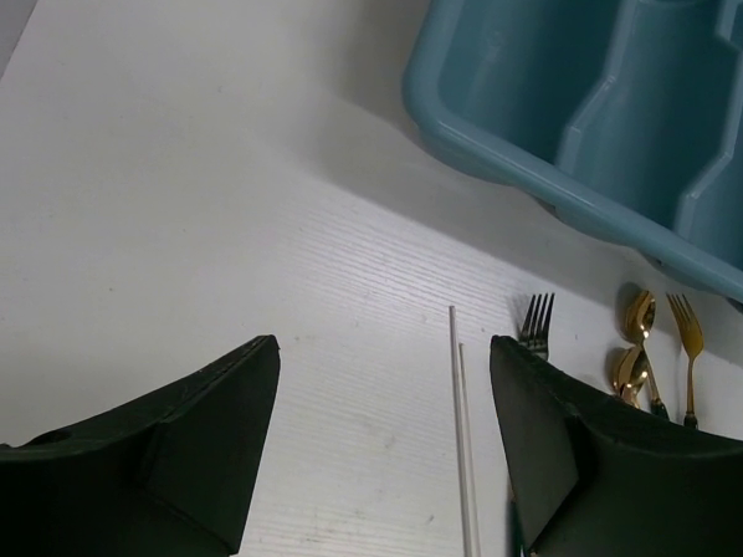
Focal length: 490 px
> Which way would a fan aimed from the thin white chopstick near (x=472, y=550) at the gold fork near (x=690, y=330) push the air, right or left as seen by the camera?
[A] right [B] left
A
> Does a tool sliding straight from the gold fork near (x=690, y=330) to the thin white chopstick near (x=472, y=550) move toward the image's right edge?
[A] yes [B] no
B
